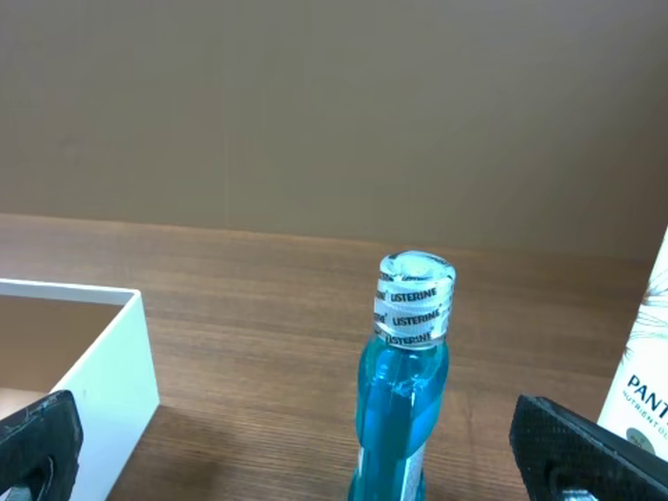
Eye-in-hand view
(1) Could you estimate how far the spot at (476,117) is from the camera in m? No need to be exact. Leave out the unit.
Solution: 0.54
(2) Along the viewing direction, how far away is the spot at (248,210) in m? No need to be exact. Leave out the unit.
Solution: 0.63
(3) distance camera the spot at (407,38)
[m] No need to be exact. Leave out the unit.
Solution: 0.51
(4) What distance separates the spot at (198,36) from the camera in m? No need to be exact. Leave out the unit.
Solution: 0.53
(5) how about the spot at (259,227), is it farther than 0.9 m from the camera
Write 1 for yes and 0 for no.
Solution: 0
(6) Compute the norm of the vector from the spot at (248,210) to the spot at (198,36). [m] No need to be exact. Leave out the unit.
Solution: 0.23
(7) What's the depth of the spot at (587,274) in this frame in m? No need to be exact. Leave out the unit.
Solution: 0.56
